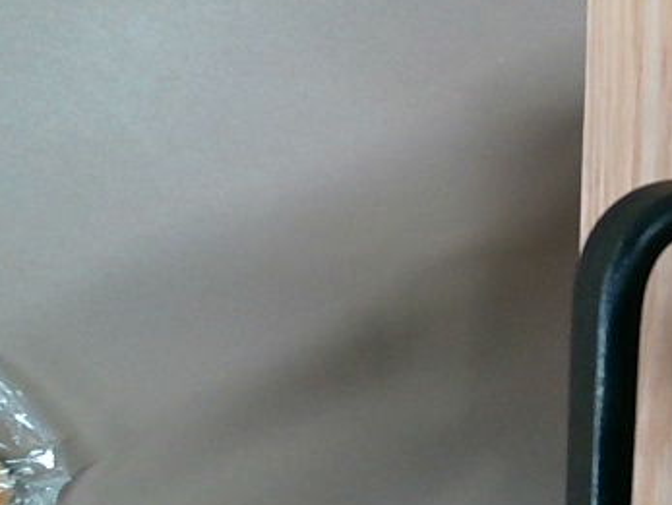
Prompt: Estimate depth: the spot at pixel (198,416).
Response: about 360mm

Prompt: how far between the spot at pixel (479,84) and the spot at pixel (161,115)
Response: about 142mm

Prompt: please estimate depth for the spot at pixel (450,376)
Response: about 370mm

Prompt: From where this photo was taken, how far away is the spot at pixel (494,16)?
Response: about 342mm

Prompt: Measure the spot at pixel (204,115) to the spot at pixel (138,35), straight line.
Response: about 41mm

